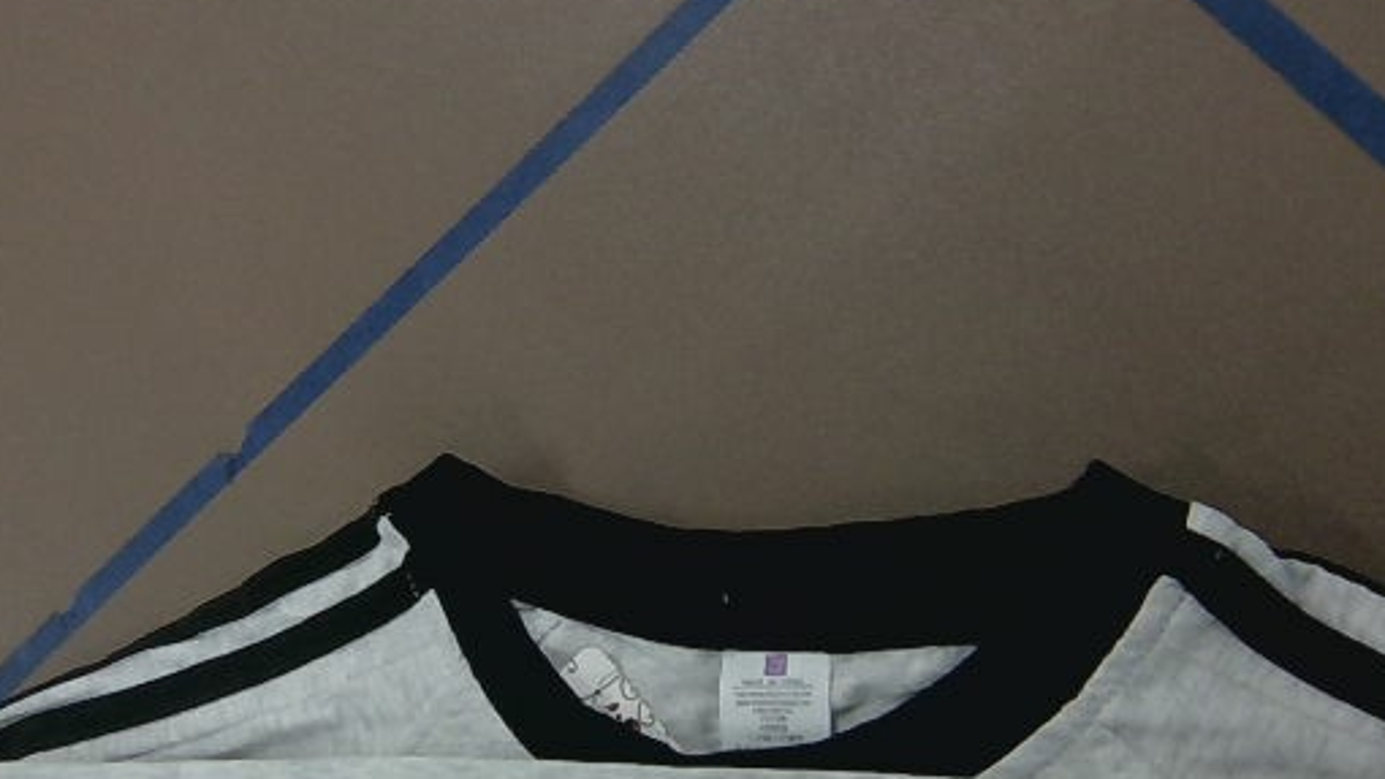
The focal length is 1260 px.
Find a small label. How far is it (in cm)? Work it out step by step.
Pixel: (772, 690)
Endpoints: (721, 700), (826, 700)
Apparent size = 826 - 721 = 105 px
Actual size ≈ 2.5 cm
Distance from the camera = focal length * actual size / apparent size = 1260 * 2.5 / 105 = 30.0 cm
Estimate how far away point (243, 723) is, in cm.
34.9
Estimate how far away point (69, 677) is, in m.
0.37
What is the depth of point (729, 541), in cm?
29.9
